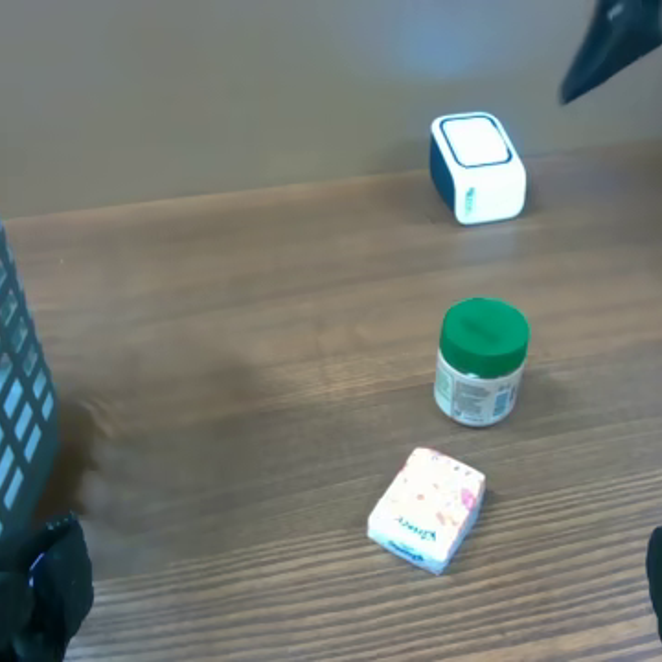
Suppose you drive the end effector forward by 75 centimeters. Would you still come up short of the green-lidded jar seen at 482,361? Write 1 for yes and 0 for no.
0
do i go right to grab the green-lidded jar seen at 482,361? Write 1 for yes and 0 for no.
1
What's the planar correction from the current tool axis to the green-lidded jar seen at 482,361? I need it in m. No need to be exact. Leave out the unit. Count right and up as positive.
0.07, -0.14
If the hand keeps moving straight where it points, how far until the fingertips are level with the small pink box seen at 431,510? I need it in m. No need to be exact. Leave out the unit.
0.23
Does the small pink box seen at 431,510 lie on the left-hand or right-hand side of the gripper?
right
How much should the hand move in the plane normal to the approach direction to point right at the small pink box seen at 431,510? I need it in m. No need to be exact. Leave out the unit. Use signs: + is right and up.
0.03, -0.21
